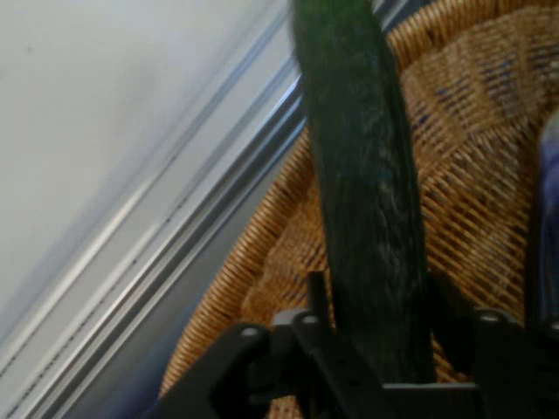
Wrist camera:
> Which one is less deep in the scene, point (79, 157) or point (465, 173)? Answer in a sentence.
When point (79, 157) and point (465, 173) are compared by distance to the camera, the closer is point (465, 173).
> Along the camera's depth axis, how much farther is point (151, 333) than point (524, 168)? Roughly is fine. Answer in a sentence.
The depth gap between point (524, 168) and the farther point (151, 333) is 11cm.
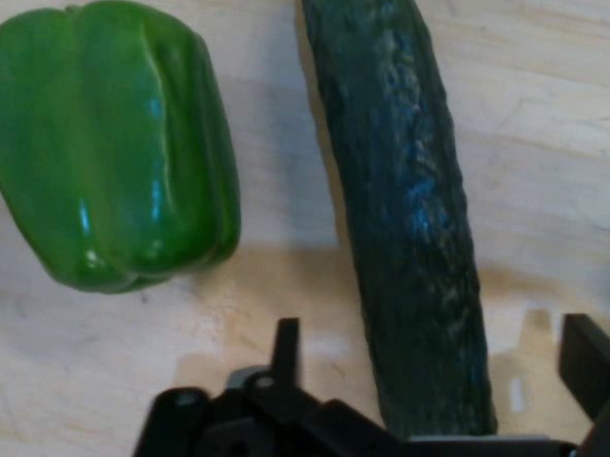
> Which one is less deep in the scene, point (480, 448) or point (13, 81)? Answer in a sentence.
When point (480, 448) and point (13, 81) are compared by distance to the camera, the closer is point (480, 448).
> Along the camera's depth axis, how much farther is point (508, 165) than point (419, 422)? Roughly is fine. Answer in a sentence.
The depth gap between point (419, 422) and the farther point (508, 165) is 3cm.
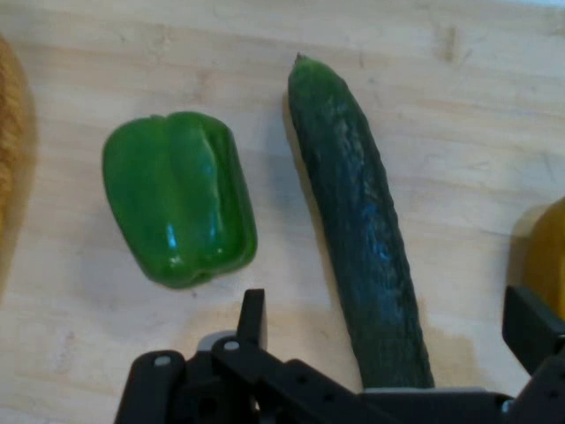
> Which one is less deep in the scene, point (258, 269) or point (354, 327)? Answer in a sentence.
When point (258, 269) and point (354, 327) are compared by distance to the camera, the closer is point (354, 327).
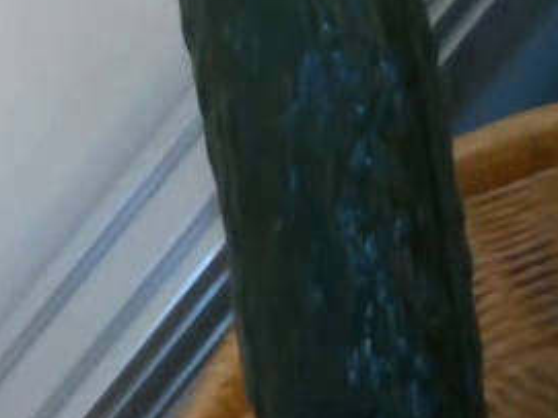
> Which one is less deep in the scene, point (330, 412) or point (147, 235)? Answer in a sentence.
When point (330, 412) and point (147, 235) are compared by distance to the camera, the closer is point (330, 412).
